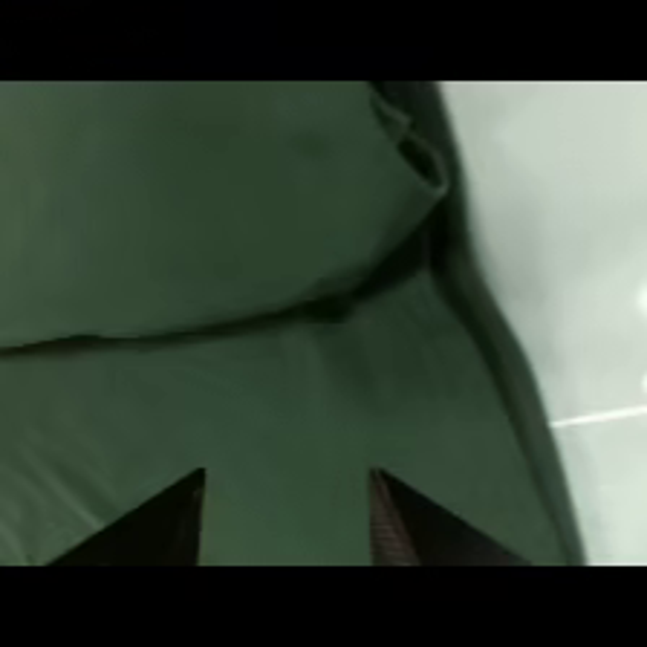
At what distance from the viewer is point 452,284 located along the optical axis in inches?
8.07

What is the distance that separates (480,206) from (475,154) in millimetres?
15

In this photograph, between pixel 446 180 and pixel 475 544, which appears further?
pixel 446 180

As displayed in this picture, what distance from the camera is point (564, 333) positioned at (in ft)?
0.600

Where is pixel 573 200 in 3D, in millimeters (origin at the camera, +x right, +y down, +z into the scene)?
(78, -42, 176)

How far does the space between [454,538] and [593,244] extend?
0.088 metres

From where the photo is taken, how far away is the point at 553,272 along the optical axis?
18.2 cm

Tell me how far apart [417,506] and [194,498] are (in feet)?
0.187

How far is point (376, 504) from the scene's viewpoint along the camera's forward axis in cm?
18.2

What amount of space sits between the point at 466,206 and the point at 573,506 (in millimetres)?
96

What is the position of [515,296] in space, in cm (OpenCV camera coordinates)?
(6.8, -1.8, 19.1)

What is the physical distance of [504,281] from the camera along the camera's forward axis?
7.57 inches

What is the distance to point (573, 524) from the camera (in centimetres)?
20.2

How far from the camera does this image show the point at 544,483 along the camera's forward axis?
0.669 ft

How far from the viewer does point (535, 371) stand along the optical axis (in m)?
0.192

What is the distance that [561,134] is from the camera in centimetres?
17.5

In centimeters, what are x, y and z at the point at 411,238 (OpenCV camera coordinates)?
(4.1, -3.8, 21.0)

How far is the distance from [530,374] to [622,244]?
4.4 centimetres
